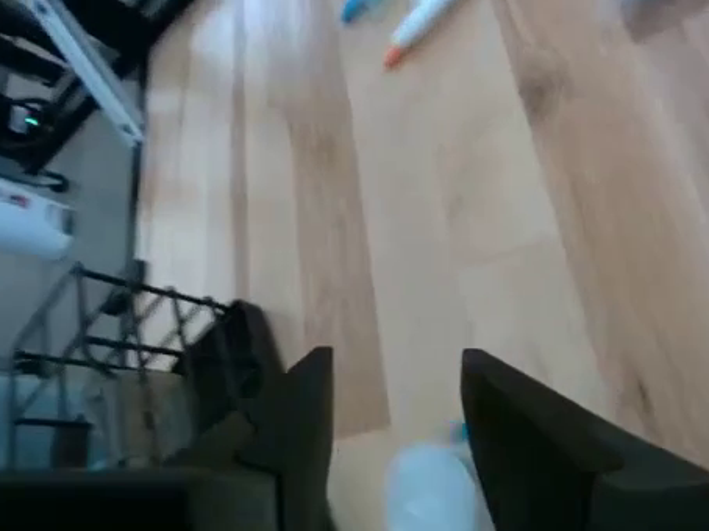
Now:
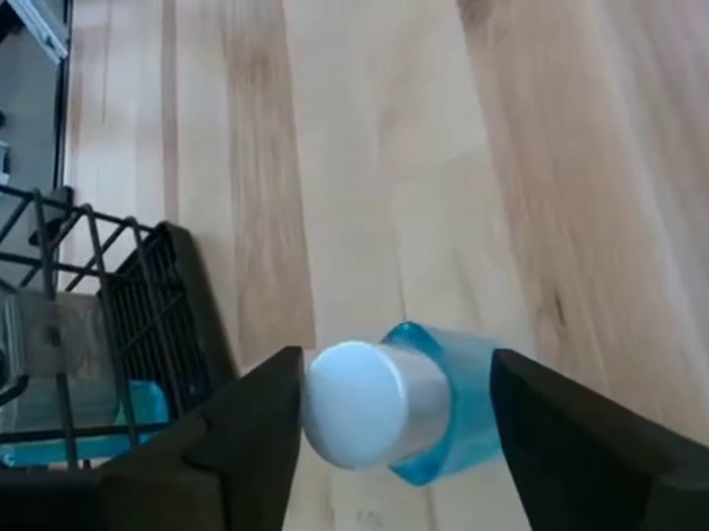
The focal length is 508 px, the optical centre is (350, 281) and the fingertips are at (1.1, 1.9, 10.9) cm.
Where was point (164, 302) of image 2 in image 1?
[239, 376]
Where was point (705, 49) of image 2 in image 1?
out of view
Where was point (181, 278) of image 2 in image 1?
[255, 354]
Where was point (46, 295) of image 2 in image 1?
[140, 382]
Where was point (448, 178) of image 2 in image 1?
[519, 264]
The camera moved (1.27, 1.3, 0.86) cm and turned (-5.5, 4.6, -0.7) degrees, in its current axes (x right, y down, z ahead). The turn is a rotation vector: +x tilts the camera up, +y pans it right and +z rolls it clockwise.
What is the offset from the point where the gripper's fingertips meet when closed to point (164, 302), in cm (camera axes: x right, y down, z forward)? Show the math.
In image 1: (239, 376)
Lens distortion: small
With the camera's turn undone = (239, 376) rotated by (5.5, -4.6, 0.7) degrees = (196, 326)
Parallax in x = 196 - 164 = 32 px
Pixels from centre = 196 - 350 = -154 px
Depth = (focal length * move right - pixels from centre * move ahead) / parallax = (508 * 1.27 - (-154) * 0.86) / 32 = (645.16 - (-132.44)) / 32 = 777.6 / 32 = 24.3 cm
Right of the camera = (x - centre x) * depth / focal length = (164 - 350) * 24.3 / 508 = -8.9 cm
Down from the camera = (y - centre y) * depth / focal length = (302 - 281) * 24.3 / 508 = 1.0 cm
Offset = (right, down, depth) - fingertips = (-8.9, 1.0, 24.3) - (1.1, 1.9, 10.9) = (-10.0, -0.9, 13.4) cm
Between the fingers? no
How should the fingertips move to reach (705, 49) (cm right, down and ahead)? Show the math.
In image 1: out of view, so can't triangulate
Estimated depth ~ 14.4 cm
Right of the camera ~ 10.2 cm
Down from the camera ~ -6.7 cm
Offset = (right, down, depth) - fingertips = (10.2, -6.7, 14.4) - (1.1, 1.9, 10.9) = (9.1, -8.6, 3.5) cm
Between the fingers? no
